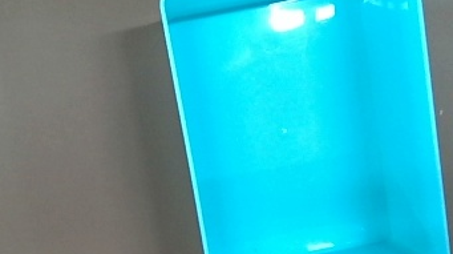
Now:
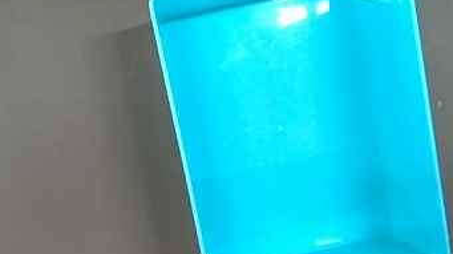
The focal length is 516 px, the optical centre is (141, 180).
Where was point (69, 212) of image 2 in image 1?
[71, 209]
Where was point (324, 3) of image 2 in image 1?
[330, 8]
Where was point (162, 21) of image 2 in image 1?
[172, 21]
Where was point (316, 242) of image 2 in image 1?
[317, 246]
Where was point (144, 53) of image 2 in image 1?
[150, 53]
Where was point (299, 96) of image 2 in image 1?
[304, 100]
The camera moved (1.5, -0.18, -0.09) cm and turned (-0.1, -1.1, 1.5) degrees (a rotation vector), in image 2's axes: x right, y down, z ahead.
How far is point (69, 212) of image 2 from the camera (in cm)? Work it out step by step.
In image 1: (71, 209)
Lens distortion: small
Corrected for the turn = (71, 209) rotated by (0.1, 1.1, -1.5) degrees = (82, 210)
Shift in x = 82 − 69 = 13 px
Pixels from centre = 82 − 141 = -59 px
Depth = (focal length × move right − pixels from centre × move ahead) / shift = (516 × 1.5 − (-59) × (-0.09)) / 13 = (774 − 5.31) / 13 = 768.69 / 13 = 59.1 cm
